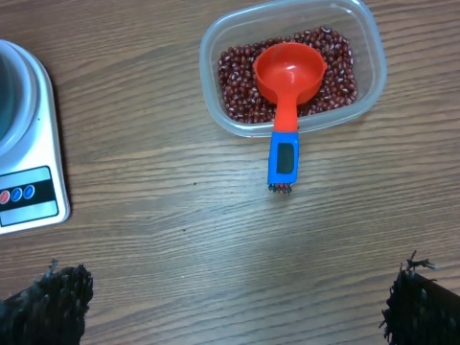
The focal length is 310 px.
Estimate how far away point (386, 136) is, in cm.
33.1
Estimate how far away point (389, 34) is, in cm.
34.3
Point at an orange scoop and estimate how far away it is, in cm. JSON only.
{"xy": [289, 65], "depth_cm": 31.7}
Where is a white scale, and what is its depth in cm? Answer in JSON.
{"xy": [2, 192], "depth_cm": 33.3}
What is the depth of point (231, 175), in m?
0.338
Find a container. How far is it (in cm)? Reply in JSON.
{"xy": [272, 19], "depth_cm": 29.1}
